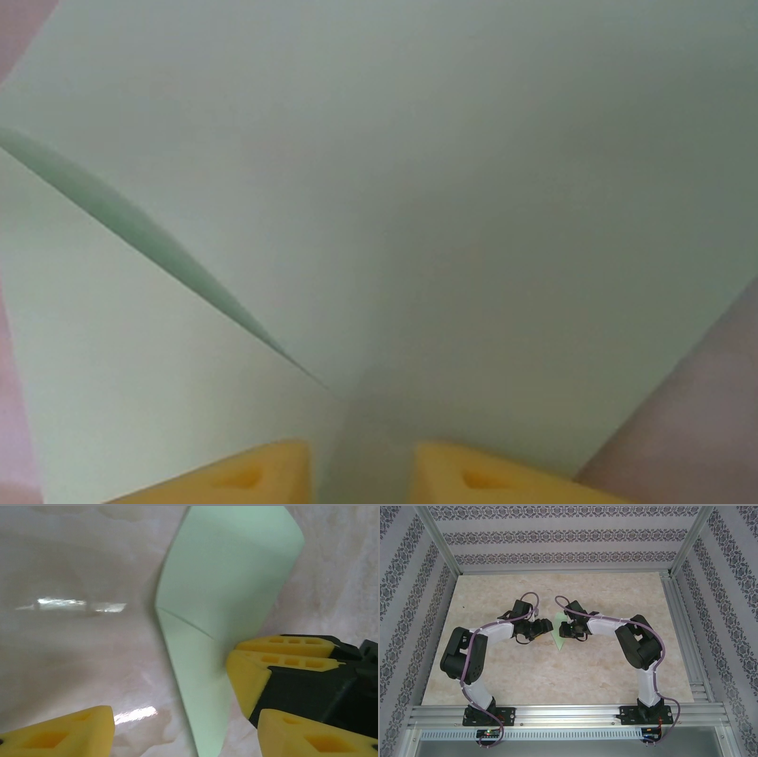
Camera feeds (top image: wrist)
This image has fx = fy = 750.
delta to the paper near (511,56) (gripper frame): Right: 0.016 meters, up: 0.050 meters, forward: 0.014 meters.
